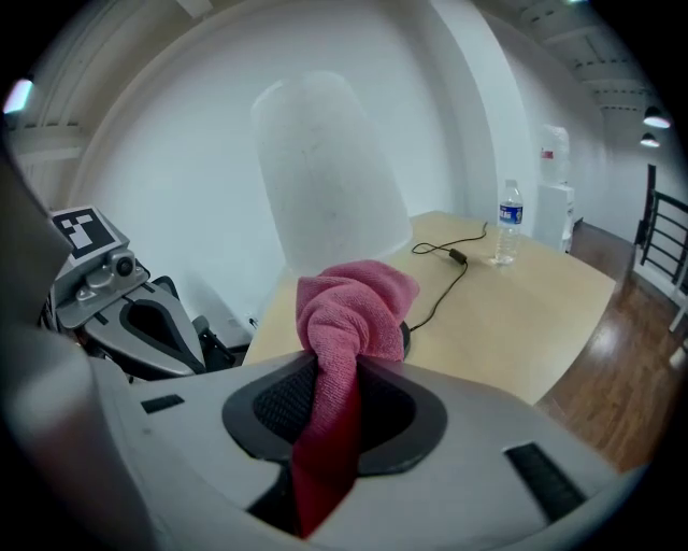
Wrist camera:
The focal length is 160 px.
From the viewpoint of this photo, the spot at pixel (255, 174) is 31.2 in away.
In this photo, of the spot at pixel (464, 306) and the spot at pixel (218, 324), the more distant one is the spot at pixel (218, 324).
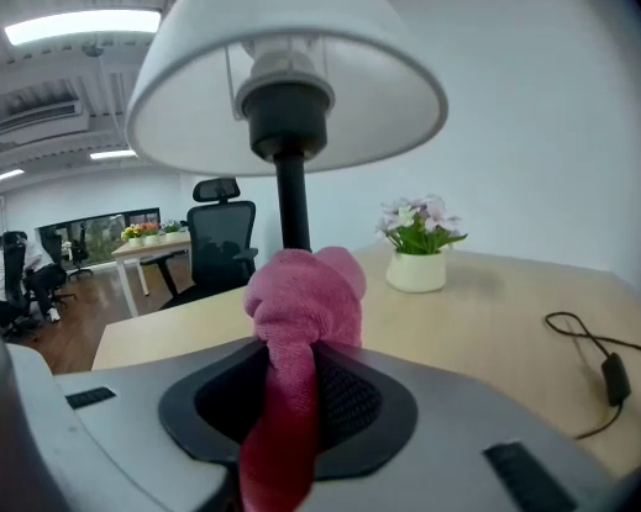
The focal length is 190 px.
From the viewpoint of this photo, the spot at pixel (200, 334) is 9.7 in away.
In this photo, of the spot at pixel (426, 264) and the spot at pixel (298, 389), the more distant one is the spot at pixel (426, 264).
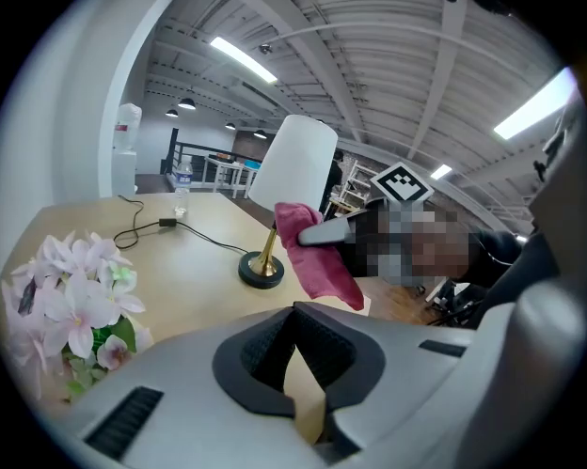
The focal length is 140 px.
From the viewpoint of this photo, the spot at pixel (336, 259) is 7.0 in away.
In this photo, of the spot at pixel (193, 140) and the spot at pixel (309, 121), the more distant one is the spot at pixel (193, 140).
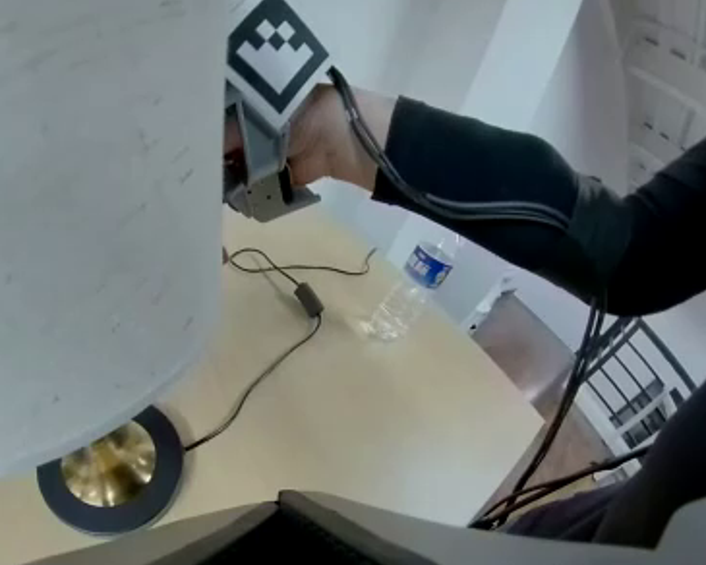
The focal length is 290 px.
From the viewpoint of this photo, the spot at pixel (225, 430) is 10.1 in away.
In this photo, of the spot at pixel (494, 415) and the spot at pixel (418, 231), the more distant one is the spot at pixel (418, 231).
